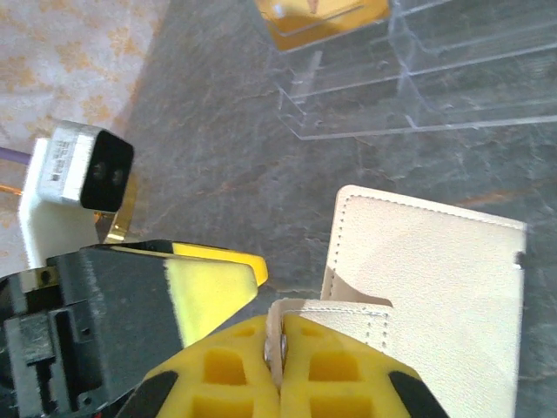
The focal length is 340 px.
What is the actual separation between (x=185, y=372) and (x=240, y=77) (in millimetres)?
357

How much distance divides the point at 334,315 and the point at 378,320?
0.065 ft

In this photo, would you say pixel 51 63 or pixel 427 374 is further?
pixel 51 63

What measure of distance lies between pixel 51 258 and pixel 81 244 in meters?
0.022

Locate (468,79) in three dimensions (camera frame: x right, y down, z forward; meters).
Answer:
(0.111, -0.075, 0.201)

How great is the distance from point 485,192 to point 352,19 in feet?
0.423

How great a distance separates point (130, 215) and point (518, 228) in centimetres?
44.0

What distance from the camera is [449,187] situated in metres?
0.191

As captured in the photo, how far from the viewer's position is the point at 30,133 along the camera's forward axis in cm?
56.5

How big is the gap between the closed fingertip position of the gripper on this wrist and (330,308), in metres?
0.024

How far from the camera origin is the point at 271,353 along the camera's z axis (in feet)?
0.230

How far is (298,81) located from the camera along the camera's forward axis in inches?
12.00

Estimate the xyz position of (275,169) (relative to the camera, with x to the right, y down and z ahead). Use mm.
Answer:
(-6, -32, 294)

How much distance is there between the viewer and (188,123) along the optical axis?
42.9cm

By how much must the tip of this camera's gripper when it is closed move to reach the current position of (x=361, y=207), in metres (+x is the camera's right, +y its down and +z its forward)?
(0.031, -0.035, 0.040)

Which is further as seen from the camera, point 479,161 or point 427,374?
point 479,161

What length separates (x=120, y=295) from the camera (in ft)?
0.422

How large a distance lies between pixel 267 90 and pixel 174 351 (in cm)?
27.0

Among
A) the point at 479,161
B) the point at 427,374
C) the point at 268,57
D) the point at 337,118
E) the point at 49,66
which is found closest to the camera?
the point at 427,374

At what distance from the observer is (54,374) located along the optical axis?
0.129m

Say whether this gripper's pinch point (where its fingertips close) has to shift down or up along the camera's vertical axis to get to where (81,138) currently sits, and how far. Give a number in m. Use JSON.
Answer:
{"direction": "up", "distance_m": 0.068}

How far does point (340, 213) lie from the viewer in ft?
0.436

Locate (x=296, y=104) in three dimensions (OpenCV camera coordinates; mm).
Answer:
(13, -89, 299)

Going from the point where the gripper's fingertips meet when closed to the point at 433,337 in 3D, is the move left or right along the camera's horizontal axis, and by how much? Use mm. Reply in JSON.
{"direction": "right", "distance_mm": 58}

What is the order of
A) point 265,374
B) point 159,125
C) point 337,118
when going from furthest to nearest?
point 159,125, point 337,118, point 265,374

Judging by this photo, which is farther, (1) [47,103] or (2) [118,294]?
(1) [47,103]

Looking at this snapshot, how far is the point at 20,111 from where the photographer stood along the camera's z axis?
0.552m
